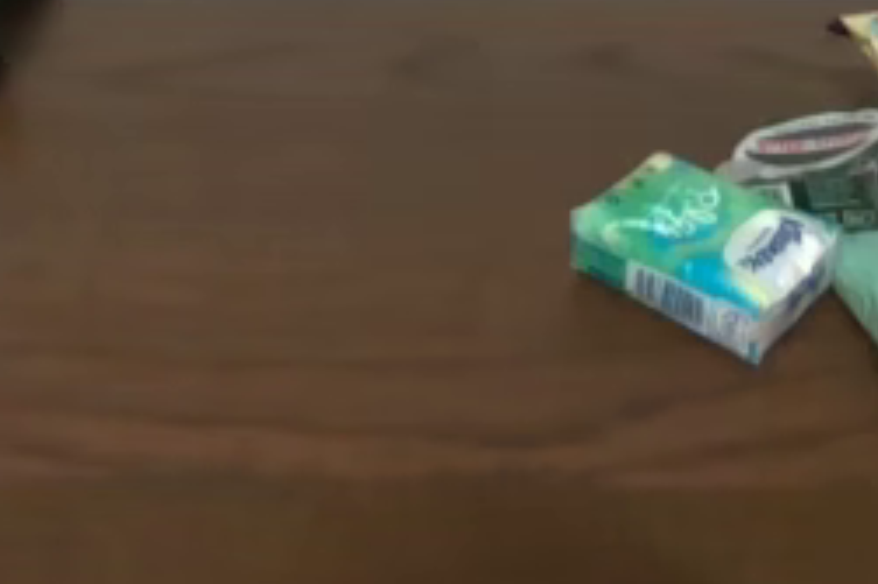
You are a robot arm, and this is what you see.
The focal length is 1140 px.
Jaw opening for the green packet at 690,239 in meters? No need to be exact.
=> 0.05 m
